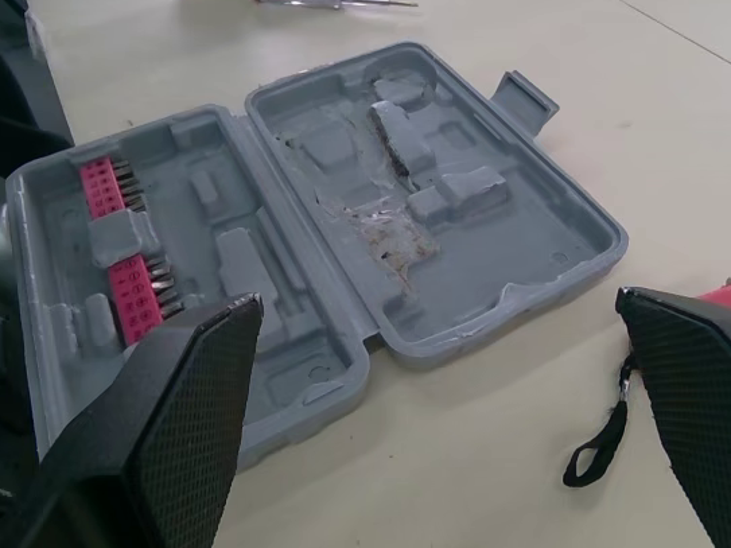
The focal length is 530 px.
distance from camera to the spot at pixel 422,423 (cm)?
approximately 20.7 centimeters
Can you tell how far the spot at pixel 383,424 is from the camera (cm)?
approximately 20.8 centimeters
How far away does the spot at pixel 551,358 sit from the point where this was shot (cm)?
approximately 21.8 centimeters
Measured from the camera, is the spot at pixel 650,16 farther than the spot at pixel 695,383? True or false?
true
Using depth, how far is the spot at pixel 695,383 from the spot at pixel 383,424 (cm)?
approximately 14.4 centimeters
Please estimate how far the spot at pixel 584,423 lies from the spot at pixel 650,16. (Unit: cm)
approximately 32.5 centimeters
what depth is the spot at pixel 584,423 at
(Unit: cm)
approximately 20.2 centimeters
